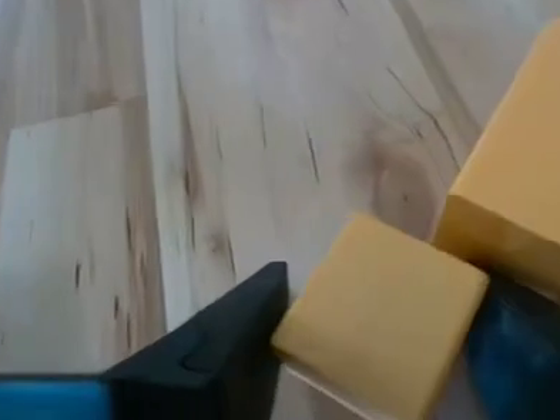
Which is nearer in depth, pixel [483, 379] or pixel [26, 303]?
Answer: pixel [483, 379]
Which is nearer in depth, pixel [136, 318] or pixel [173, 76]?
Answer: pixel [136, 318]
Which is nearer in depth, pixel [61, 167] or pixel [519, 305]?
Answer: pixel [519, 305]
